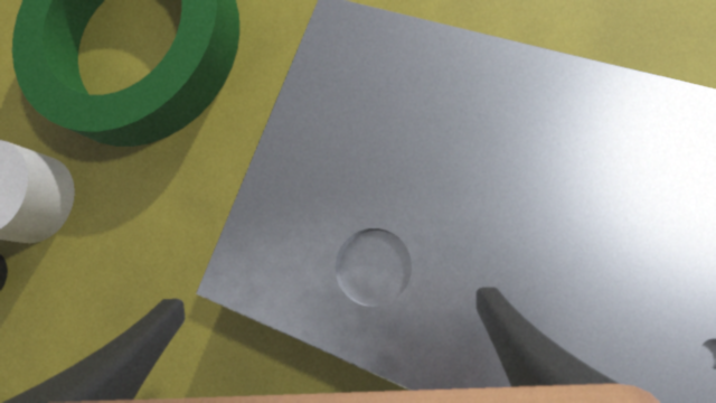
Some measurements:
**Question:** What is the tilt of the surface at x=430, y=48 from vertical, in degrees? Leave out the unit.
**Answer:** 90

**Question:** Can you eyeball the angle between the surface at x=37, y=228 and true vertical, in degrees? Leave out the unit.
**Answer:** 0

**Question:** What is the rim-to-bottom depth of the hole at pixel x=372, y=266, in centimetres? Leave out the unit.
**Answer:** 0.7

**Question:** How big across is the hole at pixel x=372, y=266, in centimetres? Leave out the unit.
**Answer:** 2.9

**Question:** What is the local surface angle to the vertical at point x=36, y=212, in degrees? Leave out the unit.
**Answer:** 0

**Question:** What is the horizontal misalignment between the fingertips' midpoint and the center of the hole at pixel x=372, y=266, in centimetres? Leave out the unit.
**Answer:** 1.4

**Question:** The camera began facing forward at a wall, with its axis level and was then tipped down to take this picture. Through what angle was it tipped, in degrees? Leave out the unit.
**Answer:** 73

